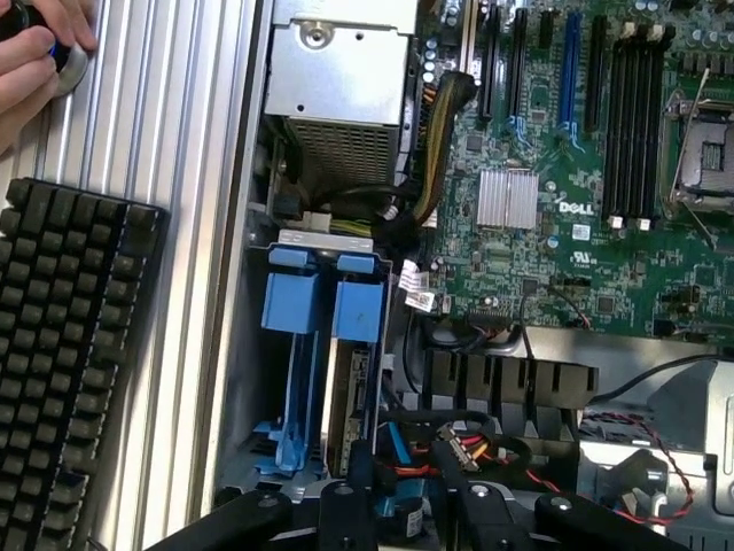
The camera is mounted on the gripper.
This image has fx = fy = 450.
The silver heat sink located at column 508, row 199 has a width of 1.6 in.
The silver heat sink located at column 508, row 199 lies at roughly 13.2 in from the camera.
